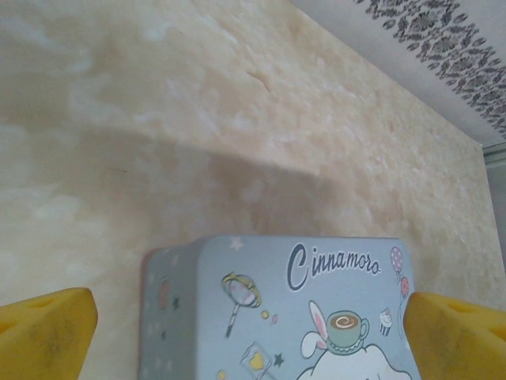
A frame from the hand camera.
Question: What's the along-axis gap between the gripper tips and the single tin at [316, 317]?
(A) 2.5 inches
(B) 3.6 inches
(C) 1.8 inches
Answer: (C)

